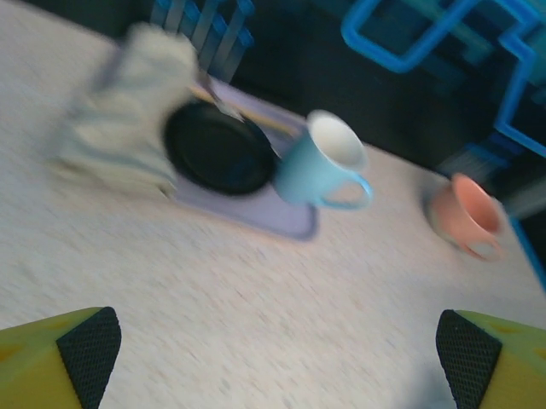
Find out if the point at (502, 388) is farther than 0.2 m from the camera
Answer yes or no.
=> no
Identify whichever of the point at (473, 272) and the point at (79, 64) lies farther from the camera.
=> the point at (473, 272)
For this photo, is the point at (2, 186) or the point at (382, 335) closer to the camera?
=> the point at (2, 186)
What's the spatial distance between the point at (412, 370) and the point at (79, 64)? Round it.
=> roughly 0.55 m
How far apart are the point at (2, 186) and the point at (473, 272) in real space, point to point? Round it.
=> roughly 0.69 m
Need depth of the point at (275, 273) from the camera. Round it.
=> roughly 0.38 m
